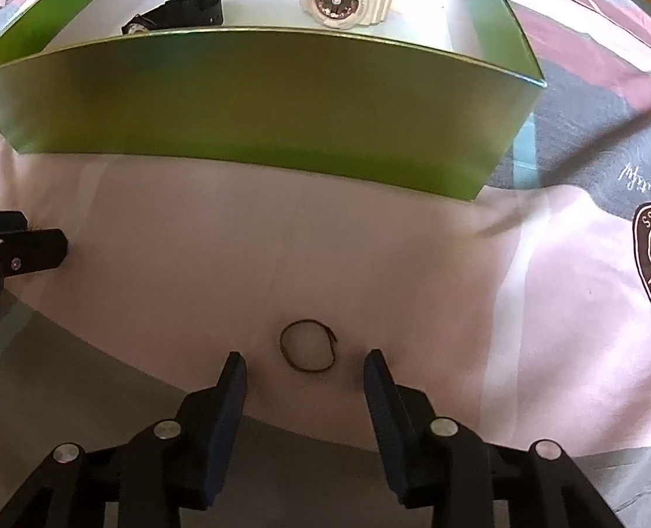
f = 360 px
### What distance is there between the surface at [324, 299] and the surface at [263, 324], in centimeters?
Straight line: 2.5cm.

### Quick sanity check: the surface at [370, 122] more than 7cm out from the camera?
Yes.

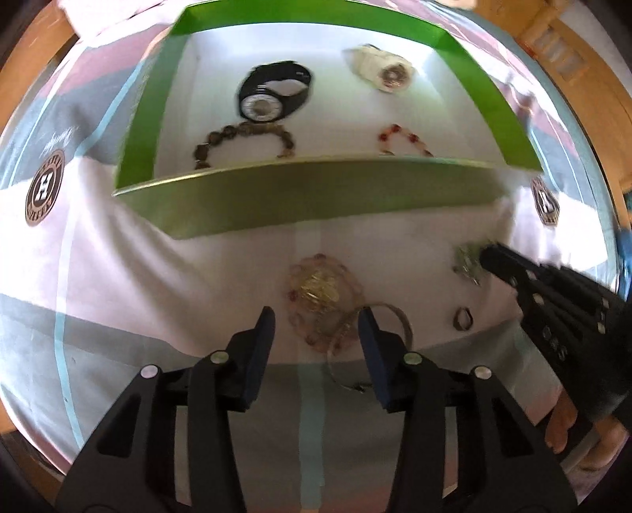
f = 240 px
### What distance is there between the surface at [386, 126] and the surface at [441, 64], in centimeters?
Straight line: 14.1cm.

### Quick sanity check: the surface at [386, 94] more than 40cm out from the camera?
No.

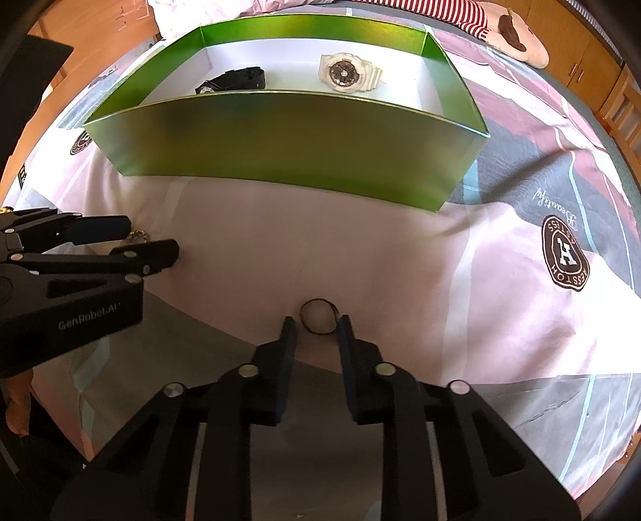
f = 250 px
### What distance is there between the surface at [153, 308] and the surface at [253, 216], in centimeters?
Straight line: 8.9cm.

### Quick sanity check: the surface at [507, 267] more than 30cm out from the camera?
No.

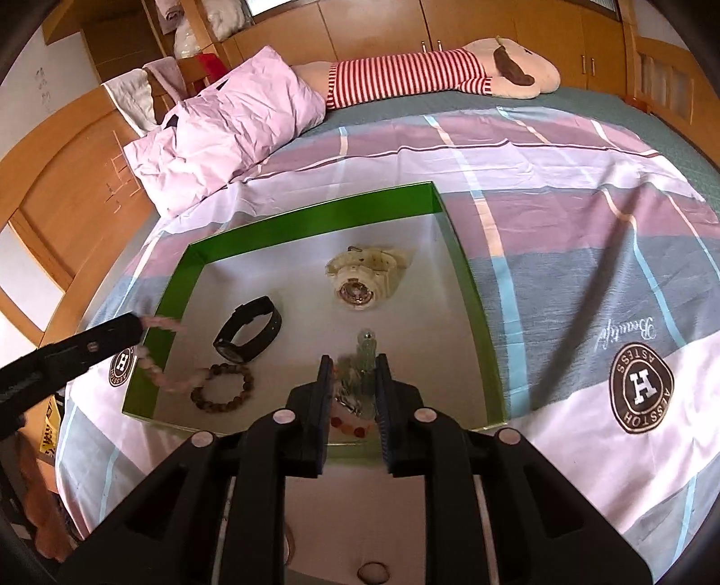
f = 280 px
### What distance is there between the surface at [409, 74] and the surface at [532, 104], in centimeters?
Straight line: 40.1cm.

### Quick sanity check: the surface at [527, 164] more than 50cm out from the camera?
No.

